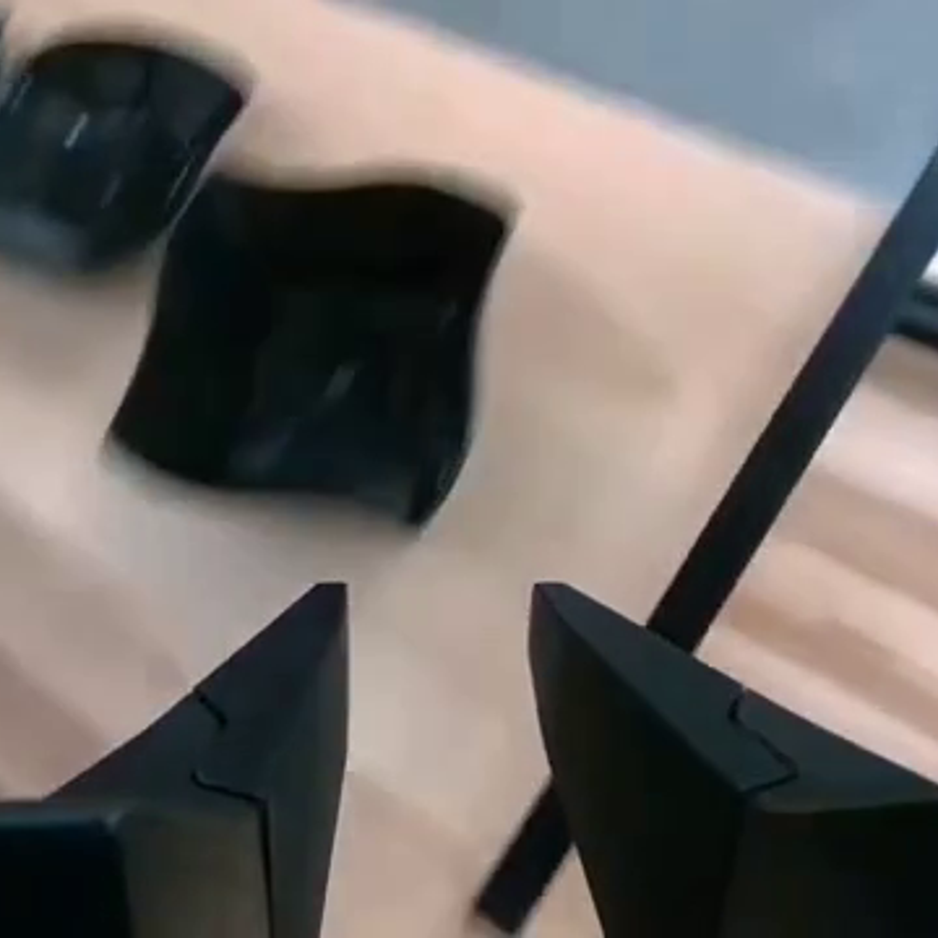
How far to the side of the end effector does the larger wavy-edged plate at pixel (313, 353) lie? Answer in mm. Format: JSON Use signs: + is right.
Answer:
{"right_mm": -26}
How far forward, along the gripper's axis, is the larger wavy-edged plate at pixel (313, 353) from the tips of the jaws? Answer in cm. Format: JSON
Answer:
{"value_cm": 12.4}
